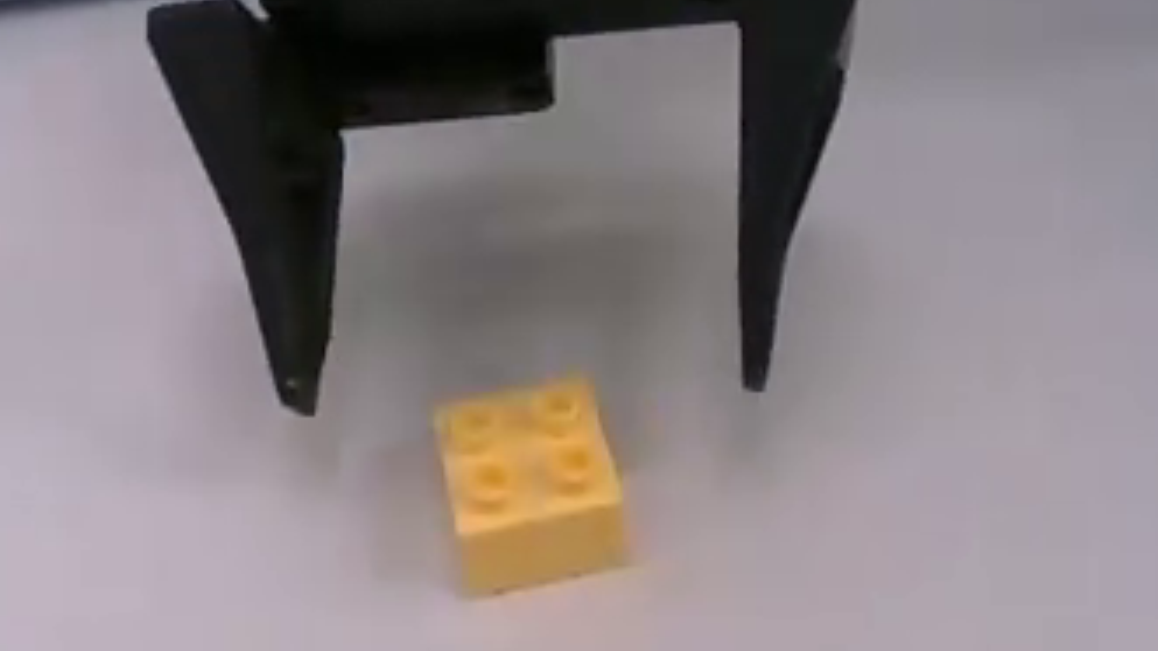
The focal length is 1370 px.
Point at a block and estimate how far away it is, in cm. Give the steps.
Location: (533, 484)
Endpoints: (454, 501), (615, 470)
Size in pixels = sqrt((615 - 454)^2 + (501 - 470)^2) = 164 px
Actual size ≈ 3.1 cm
Distance from the camera = focal length * actual size / size in pixels = 1370 * 3.1 / 164 = 25.9 cm
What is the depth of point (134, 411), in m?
0.317
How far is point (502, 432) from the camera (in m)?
0.273
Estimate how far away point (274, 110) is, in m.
0.255
